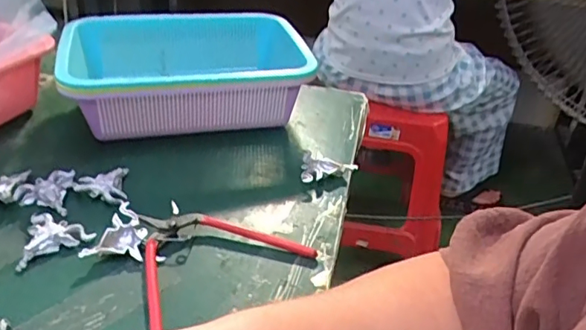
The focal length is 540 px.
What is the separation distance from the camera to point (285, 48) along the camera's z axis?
2.033ft

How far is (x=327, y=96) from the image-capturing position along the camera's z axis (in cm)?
69.3

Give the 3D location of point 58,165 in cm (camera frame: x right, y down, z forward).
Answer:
(-22.9, 0.1, 52.2)

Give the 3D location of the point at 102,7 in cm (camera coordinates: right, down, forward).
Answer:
(-55.5, -45.6, 155.9)

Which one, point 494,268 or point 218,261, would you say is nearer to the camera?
point 494,268

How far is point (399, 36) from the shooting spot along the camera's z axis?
3.477 ft

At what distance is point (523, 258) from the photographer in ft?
0.930

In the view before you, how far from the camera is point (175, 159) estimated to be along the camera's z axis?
1.803 ft

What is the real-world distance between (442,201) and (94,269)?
53.47 inches

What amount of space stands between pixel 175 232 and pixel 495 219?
25.0 centimetres

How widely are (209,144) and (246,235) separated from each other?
0.159m

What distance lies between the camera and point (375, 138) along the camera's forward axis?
124.8 cm

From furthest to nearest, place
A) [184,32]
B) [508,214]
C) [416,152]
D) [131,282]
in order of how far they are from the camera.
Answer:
[416,152] > [184,32] > [131,282] > [508,214]

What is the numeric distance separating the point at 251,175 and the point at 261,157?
0.122 ft

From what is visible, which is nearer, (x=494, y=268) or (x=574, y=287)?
(x=574, y=287)

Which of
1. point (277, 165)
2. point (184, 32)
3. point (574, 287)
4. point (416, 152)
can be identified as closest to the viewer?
point (574, 287)

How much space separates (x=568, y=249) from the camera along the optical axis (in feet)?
0.788

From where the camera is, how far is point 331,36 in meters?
1.148

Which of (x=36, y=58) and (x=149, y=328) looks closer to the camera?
(x=149, y=328)

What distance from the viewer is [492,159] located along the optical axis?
166.5 cm

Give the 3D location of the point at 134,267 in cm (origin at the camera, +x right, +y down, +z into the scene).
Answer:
(-12.3, 8.0, 41.8)

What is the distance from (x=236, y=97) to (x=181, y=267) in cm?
20.0

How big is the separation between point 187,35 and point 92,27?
0.109m
